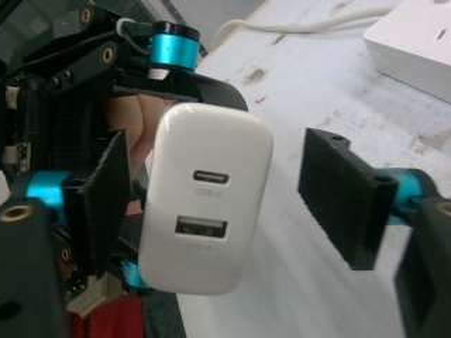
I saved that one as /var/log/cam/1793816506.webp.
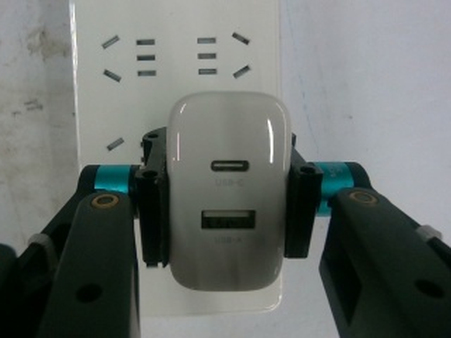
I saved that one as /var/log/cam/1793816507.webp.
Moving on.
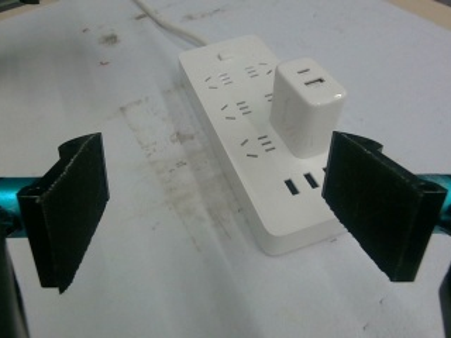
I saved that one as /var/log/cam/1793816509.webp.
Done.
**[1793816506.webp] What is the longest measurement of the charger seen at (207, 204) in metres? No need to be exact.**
0.05 m end to end.

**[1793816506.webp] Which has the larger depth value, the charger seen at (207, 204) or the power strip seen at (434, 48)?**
My answer is the power strip.

